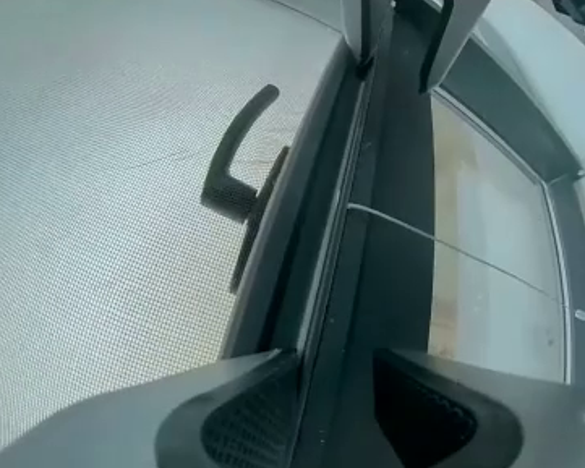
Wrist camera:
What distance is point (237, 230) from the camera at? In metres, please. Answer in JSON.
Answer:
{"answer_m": 0.186}
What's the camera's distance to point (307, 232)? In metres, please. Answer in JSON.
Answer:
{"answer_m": 0.115}
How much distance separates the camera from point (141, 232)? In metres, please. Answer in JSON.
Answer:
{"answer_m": 0.168}
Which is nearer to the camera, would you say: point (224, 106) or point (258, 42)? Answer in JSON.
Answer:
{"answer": "point (224, 106)"}
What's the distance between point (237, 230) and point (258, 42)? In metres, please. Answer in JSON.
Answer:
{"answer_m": 0.252}
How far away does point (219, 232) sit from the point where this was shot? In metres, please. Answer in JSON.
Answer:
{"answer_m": 0.183}
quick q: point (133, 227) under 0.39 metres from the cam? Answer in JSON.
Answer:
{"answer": true}
